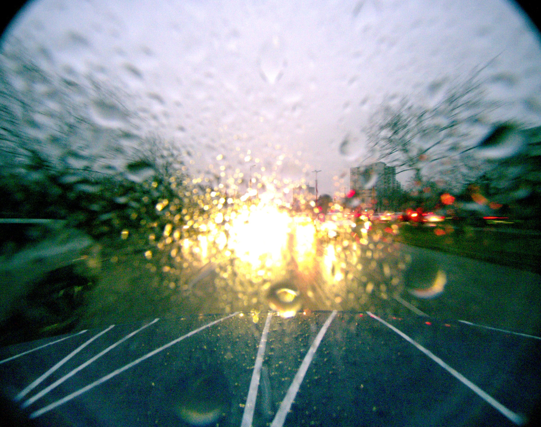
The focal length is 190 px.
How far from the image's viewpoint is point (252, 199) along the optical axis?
142 ft

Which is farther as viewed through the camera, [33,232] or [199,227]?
[199,227]

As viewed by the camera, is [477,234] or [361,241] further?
[477,234]

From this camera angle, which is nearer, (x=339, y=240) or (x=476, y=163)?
(x=339, y=240)

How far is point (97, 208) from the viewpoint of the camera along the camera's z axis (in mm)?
15213

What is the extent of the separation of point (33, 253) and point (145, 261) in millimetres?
5398

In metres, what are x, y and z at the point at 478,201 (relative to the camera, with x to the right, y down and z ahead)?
(35.68, -2.47, 32.68)

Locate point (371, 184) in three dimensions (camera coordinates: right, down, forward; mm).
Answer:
(29786, -9169, 56484)

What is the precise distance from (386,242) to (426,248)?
7.63 ft

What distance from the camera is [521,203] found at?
2912cm

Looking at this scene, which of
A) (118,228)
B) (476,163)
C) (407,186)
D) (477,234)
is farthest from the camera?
(407,186)

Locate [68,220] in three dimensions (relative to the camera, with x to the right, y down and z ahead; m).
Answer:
(-11.72, 0.27, 10.96)

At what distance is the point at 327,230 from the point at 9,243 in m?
12.0

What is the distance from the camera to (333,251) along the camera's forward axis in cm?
1212

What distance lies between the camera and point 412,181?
70.9 metres

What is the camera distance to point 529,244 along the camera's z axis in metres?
8.21

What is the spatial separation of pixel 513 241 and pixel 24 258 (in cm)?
1605

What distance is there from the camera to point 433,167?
43.6 feet

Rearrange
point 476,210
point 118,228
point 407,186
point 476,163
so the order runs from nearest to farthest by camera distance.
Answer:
point 118,228 → point 476,163 → point 476,210 → point 407,186

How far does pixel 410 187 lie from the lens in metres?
69.8

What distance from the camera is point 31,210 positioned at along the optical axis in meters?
10.9

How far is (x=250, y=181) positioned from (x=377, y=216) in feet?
86.5

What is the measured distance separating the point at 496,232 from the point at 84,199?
31.2 metres
